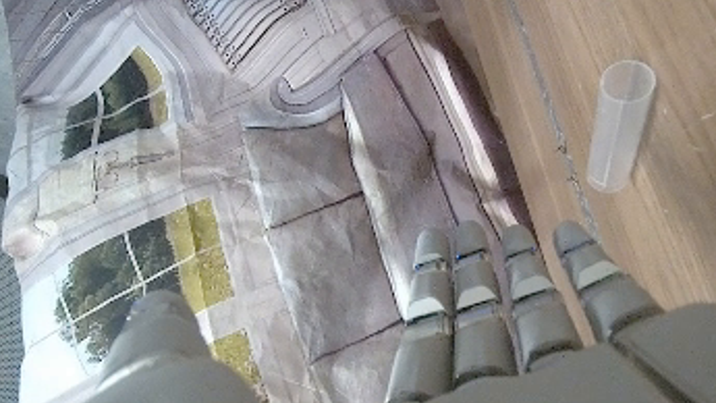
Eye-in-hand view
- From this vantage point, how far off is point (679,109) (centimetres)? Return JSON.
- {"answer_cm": 17.0}
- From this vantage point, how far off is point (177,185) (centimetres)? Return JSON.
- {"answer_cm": 73.9}
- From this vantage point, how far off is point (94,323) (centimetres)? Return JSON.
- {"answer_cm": 70.6}
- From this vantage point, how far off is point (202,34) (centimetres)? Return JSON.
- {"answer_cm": 85.6}
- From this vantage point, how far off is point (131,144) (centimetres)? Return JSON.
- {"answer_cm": 82.1}
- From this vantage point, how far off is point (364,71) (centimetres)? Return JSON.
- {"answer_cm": 74.3}
